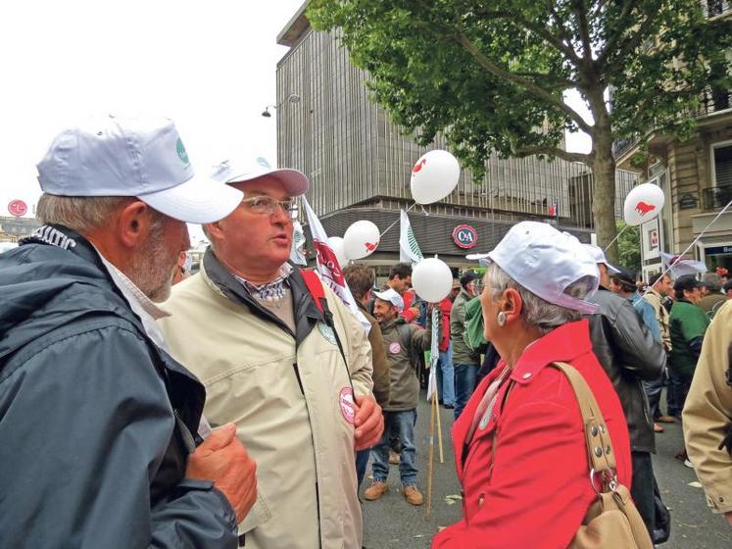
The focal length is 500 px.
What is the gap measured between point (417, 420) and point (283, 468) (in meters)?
6.00

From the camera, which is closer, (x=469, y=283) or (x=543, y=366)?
(x=543, y=366)

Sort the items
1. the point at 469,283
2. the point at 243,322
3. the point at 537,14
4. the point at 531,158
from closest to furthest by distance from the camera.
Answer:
the point at 243,322 → the point at 469,283 → the point at 537,14 → the point at 531,158

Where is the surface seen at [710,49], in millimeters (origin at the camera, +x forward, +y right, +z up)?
(10719, 7377, 4810)

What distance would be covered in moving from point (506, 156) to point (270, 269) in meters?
12.4

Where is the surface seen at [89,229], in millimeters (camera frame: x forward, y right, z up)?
(1094, -603, 97)

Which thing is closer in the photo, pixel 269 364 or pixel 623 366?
pixel 269 364

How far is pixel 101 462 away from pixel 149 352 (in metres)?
0.22

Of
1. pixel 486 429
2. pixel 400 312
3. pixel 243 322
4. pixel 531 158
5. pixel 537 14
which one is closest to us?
pixel 486 429

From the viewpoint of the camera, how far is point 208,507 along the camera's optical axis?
994mm

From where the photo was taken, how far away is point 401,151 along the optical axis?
38.7 m

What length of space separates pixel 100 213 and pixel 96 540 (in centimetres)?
66

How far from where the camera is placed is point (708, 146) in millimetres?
18281

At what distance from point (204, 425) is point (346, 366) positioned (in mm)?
829

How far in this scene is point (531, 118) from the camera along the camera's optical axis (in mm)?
12727

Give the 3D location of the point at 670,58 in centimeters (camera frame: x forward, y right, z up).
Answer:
(1109, 674, 478)

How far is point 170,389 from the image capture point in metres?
1.10

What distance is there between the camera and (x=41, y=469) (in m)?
0.74

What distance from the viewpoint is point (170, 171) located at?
3.87 feet

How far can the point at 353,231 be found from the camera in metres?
7.80

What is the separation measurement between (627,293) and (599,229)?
661 centimetres

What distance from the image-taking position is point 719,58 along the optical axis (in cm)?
1054
